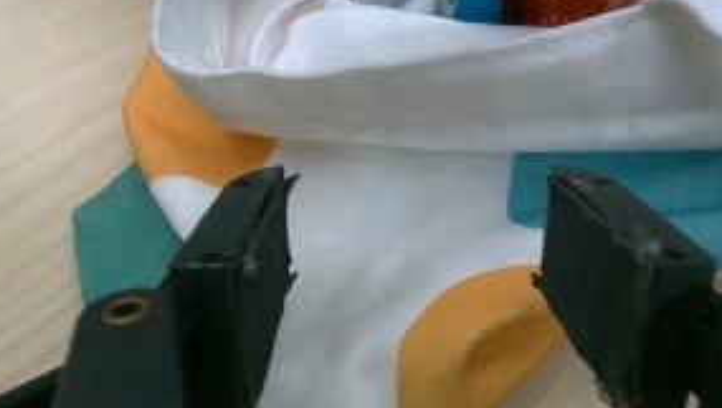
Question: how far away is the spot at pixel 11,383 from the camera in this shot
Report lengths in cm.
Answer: roughly 15.4cm

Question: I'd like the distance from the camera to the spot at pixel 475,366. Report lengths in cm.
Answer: roughly 11.8cm

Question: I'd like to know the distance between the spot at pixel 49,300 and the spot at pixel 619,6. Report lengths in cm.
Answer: roughly 19.1cm

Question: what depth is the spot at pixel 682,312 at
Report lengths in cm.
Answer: roughly 7.0cm

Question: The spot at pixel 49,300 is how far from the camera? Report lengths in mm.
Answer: roughly 167mm

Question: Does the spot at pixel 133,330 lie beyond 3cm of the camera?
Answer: yes

